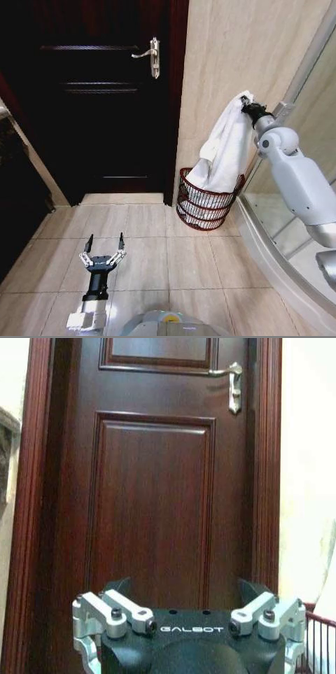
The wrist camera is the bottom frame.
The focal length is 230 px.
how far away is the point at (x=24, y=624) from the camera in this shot 705 mm.
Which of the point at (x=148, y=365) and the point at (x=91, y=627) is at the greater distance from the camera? The point at (x=148, y=365).
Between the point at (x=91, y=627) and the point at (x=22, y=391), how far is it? 822 mm.
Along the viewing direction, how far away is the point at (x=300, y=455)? 719 mm.
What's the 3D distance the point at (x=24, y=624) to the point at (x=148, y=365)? 786 mm.
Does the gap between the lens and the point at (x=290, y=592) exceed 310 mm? Yes.
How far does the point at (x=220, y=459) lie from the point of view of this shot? 828 mm.
